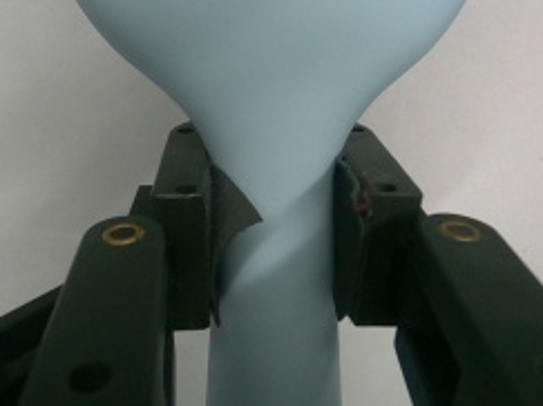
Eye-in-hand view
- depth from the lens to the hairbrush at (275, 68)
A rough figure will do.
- Looks like 0.07 meters.
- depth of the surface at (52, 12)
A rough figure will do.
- Looks like 0.15 meters.
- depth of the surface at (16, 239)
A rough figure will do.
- Looks like 0.14 meters.
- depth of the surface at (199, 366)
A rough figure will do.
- Looks like 0.14 meters.
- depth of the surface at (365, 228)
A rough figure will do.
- Looks like 0.08 meters.
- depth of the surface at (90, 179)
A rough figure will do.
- Looks like 0.15 meters.
